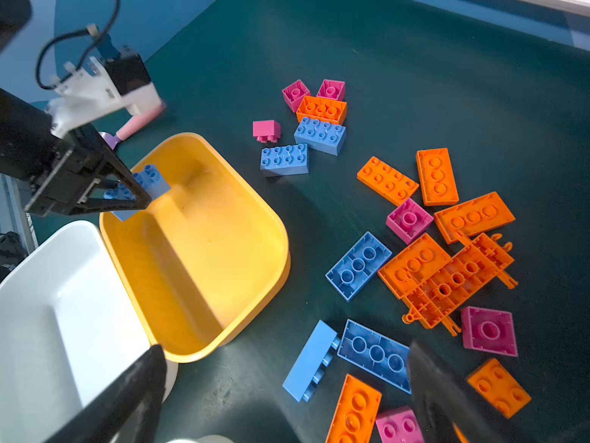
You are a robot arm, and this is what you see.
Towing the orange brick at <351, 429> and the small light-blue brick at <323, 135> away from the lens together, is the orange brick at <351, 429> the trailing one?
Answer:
yes
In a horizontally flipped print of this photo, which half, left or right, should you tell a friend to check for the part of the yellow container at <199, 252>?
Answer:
right
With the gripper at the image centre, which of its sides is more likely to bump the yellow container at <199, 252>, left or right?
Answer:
left
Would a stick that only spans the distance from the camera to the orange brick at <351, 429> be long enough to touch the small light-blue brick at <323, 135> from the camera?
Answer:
no
